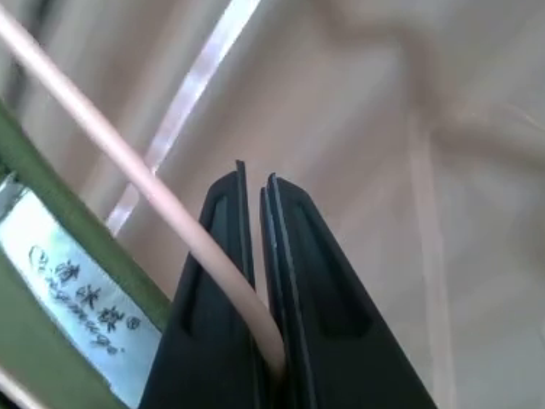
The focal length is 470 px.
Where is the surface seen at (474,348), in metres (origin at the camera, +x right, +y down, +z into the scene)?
(0.258, 0.186, 0.627)

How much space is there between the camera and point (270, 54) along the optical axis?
55.7 cm

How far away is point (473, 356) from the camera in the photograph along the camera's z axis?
2.075ft

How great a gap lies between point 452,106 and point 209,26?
0.961 ft

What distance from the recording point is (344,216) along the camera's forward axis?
2.022 ft

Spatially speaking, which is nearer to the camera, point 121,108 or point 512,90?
point 512,90

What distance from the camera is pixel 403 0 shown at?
47.8 cm

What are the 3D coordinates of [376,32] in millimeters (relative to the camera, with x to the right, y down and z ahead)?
(106, -178, 502)

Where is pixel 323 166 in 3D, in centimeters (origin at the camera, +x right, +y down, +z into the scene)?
(6.2, -4.8, 59.7)

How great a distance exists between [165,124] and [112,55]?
0.390ft

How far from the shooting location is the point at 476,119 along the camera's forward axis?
1.651 feet

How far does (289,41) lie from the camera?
21.29 inches

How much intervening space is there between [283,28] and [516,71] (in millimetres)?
239

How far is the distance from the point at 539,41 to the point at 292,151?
0.914 ft

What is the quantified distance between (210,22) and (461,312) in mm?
475

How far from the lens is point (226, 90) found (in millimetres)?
604

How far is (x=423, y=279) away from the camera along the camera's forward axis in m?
0.61

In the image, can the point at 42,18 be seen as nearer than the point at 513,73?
No

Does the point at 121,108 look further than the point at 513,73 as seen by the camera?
Yes

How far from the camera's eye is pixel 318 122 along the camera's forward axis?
0.57 m

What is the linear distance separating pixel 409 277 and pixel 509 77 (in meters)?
0.27
